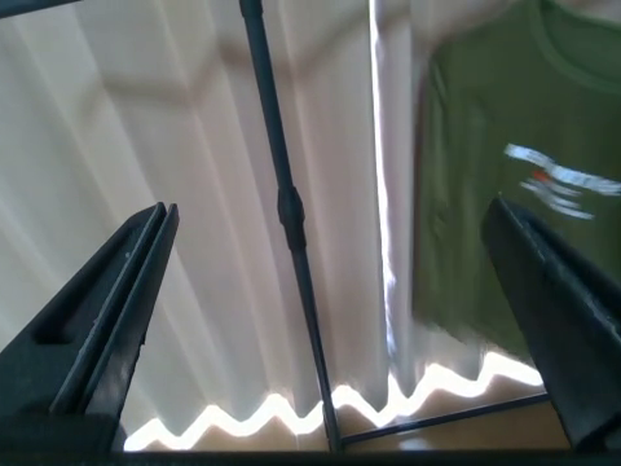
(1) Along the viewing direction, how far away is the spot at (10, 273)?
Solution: 78.9 cm
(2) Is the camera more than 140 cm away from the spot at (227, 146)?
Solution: nope
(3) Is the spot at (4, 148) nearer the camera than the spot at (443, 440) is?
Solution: yep
